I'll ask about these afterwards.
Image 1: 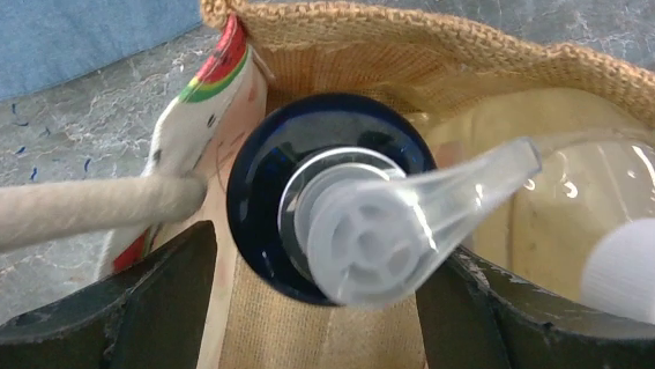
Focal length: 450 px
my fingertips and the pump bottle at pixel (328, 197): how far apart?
I estimate 7.4 cm.
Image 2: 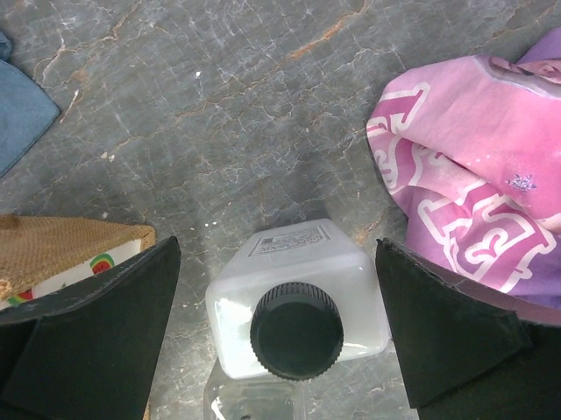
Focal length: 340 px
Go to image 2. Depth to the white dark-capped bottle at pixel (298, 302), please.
It's roughly 12.4 cm from the lens.
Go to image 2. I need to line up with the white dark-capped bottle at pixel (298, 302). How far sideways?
I'd say 0.8 cm to the right.
